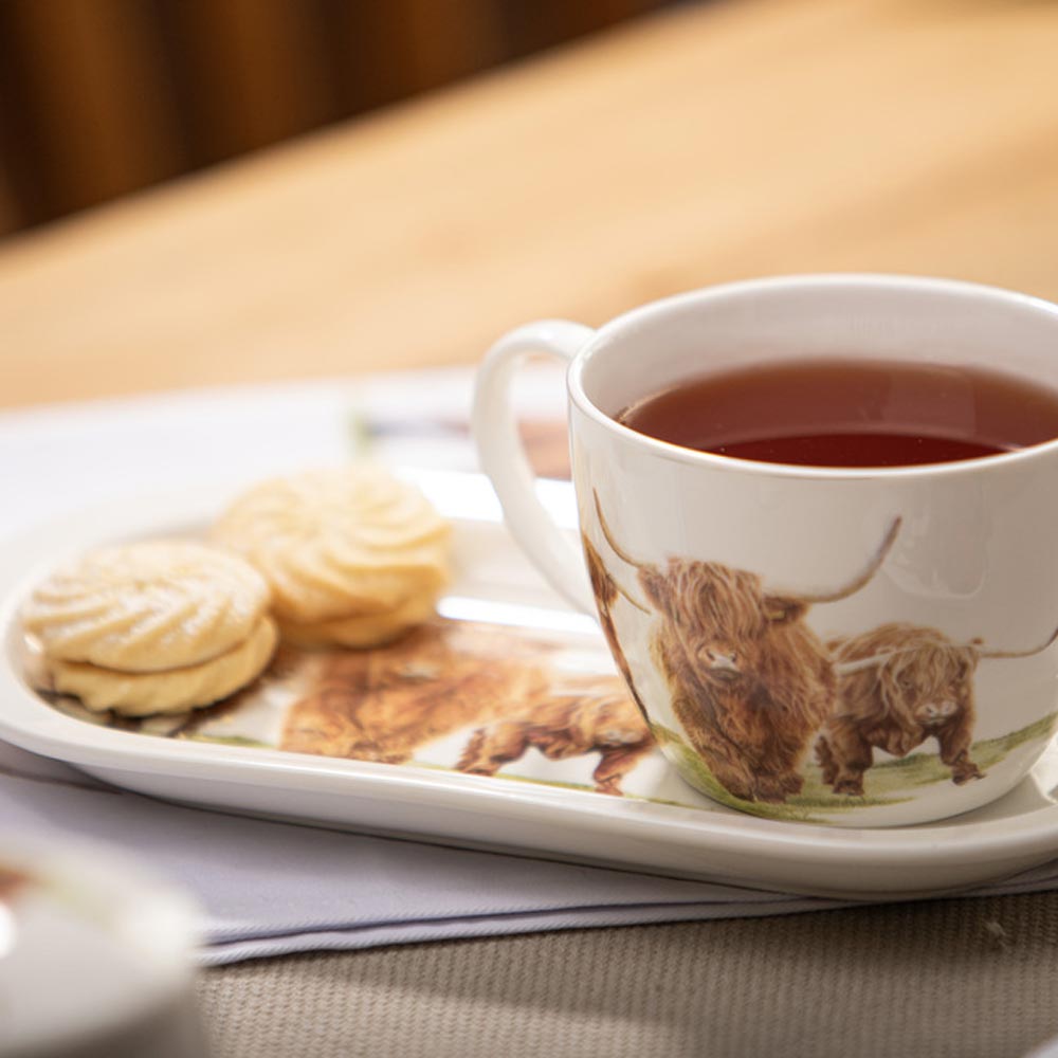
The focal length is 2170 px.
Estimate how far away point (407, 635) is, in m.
0.447
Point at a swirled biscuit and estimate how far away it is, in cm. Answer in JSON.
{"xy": [146, 607], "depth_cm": 40.8}
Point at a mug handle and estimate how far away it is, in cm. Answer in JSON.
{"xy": [513, 455], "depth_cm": 42.3}
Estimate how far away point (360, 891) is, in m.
0.370
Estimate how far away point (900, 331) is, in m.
0.406
